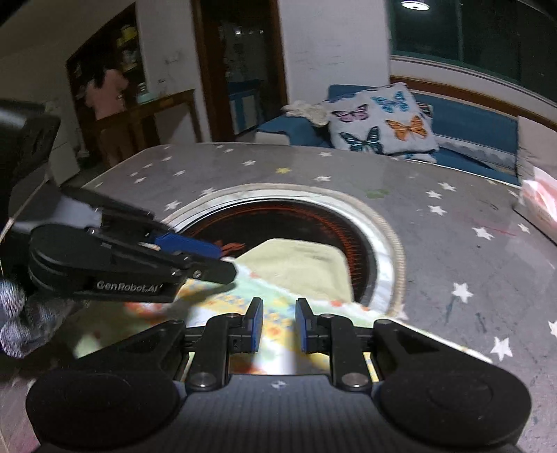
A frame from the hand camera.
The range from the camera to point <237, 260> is 0.254 meters.
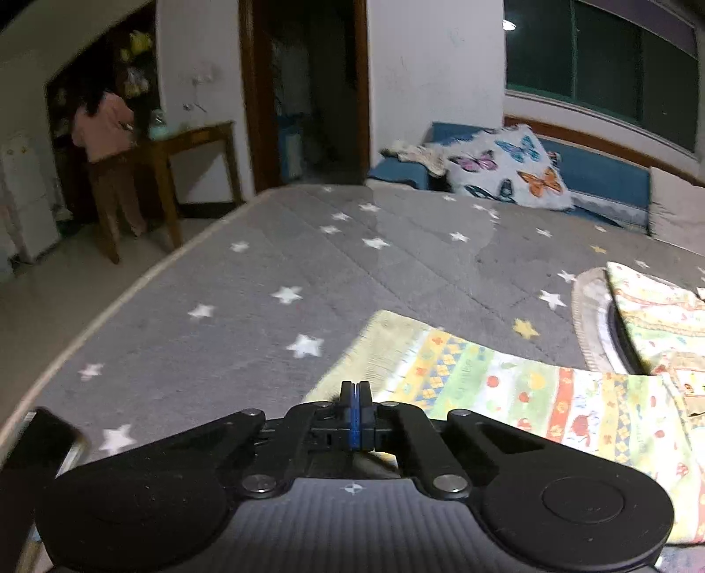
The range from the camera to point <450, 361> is 0.200 meters.
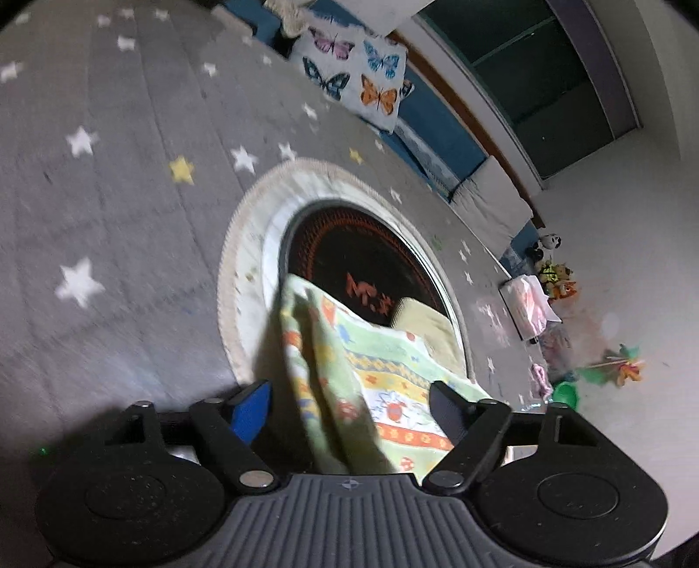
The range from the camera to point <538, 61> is 1.751 meters.
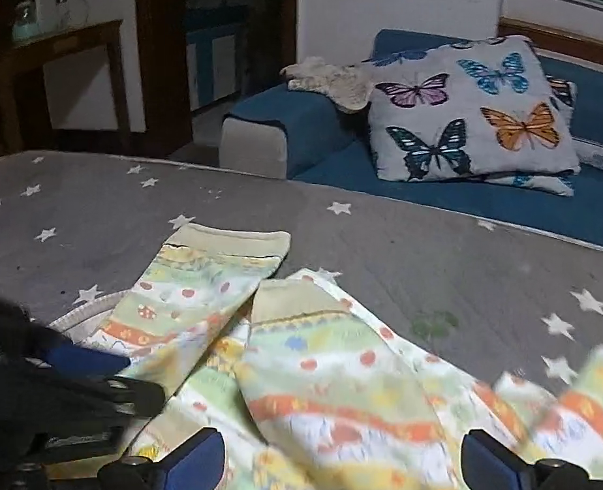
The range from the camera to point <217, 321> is 0.298 meters.
